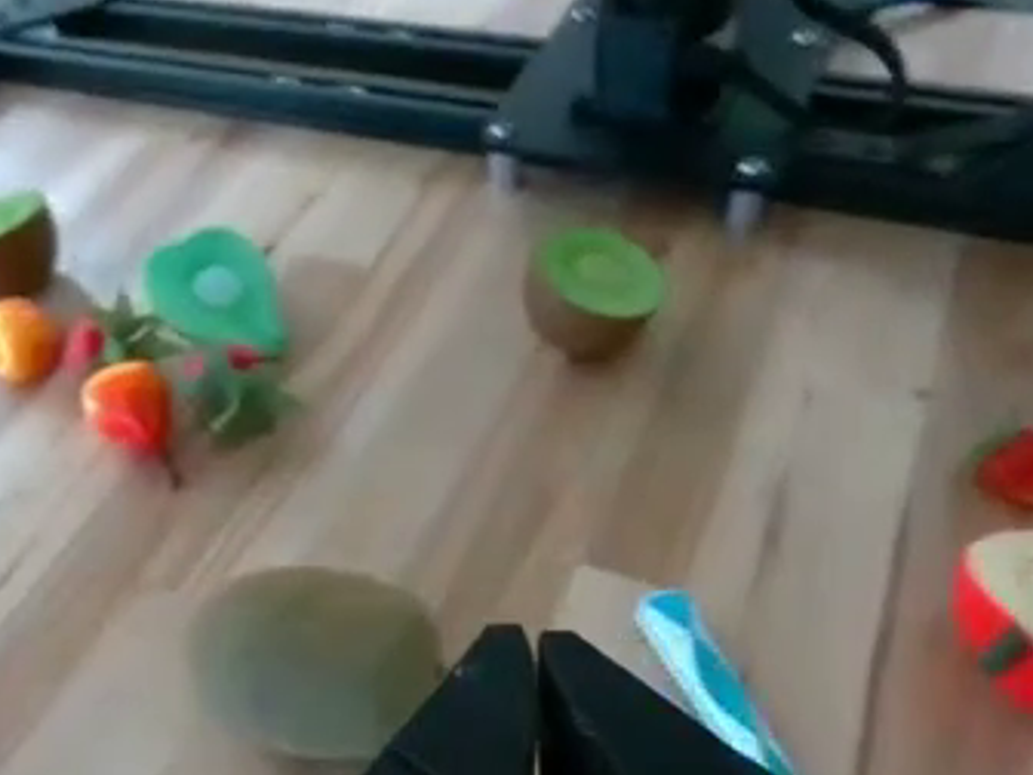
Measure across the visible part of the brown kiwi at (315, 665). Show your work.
Real size ≈ 5.1 cm
Opposite edges: (306, 758), (325, 568)
Apparent size = √((325 − 306)² + (758 − 568)²) = 191 px
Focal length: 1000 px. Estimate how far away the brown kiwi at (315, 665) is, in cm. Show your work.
Distance from the camera = focal length × real size ÷ apparent size = 1000 × 5.1 ÷ 191 = 26.7 cm
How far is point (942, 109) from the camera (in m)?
0.414
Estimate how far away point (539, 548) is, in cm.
32.1
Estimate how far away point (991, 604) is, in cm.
26.0
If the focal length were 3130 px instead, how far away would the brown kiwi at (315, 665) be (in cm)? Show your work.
Distance from the camera = focal length × real size ÷ apparent size = 3130 × 5.1 ÷ 191 = 83.6 cm
